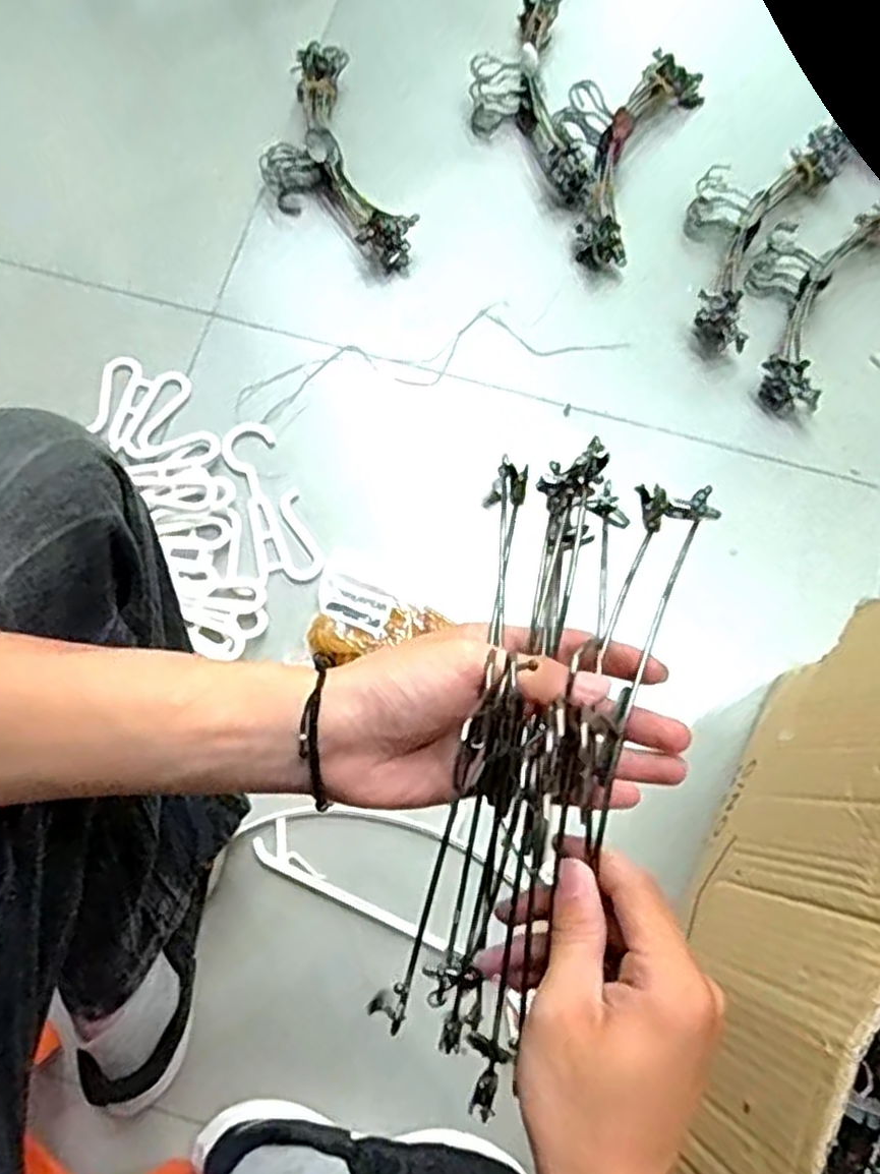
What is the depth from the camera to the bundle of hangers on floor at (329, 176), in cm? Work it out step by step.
Edges: (302, 48), (399, 273)
Real size across the line of sight ≈ 29.3 cm
Size in the image = √((399 − 302)² + (273 − 48)²) = 245 px
Focal length ≈ 790 px
Distance = focal length × real size / size in the image = 790 × 29.3 / 245 = 94.5 cm
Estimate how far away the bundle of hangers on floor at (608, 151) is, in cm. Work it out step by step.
Edges: (674, 56), (576, 262)
Real size across the line of sight ≈ 27.1 cm
Size in the image = √((674 − 576)² + (262 − 56)²) = 228 px
Distance = focal length × real size / size in the image = 790 × 27.1 / 228 = 93.9 cm
